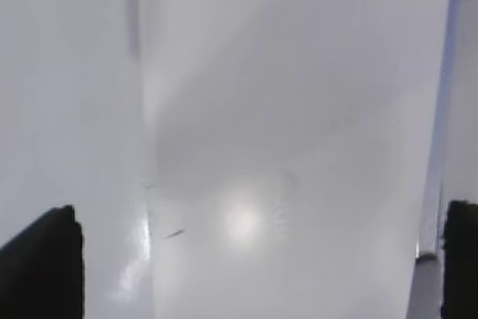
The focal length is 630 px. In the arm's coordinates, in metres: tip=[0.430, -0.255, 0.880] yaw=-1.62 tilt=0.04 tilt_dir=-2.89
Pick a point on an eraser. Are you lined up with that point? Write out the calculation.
Eraser: at (289, 136)
Spot straight below the gripper: (257, 192)
Error right in the picture ~ 0.006 m
Error up in the picture ~ 0.013 m
Picture right, in the arm's axes = (cos(yaw), sin(yaw)) = (cos(-1.62), sin(-1.62)) = (-0.049, -0.999)
Picture up, in the arm's axes = (-sin(yaw), cos(yaw)) = (0.999, -0.049)
Move = error right * picture right + error up * picture up = 0.006 * (-0.049, -0.999) + 0.013 * (0.999, -0.049) = (0.013, -0.007) m
Target = tip + move = (0.430, -0.255) + (0.013, -0.007) = (0.443, -0.262) m
Distance to move = sqrt(0.013**2 + (-0.007)**2) = 0.015 m
Lined up (within 0.02 m)? 0.015 < 0.02, so yes
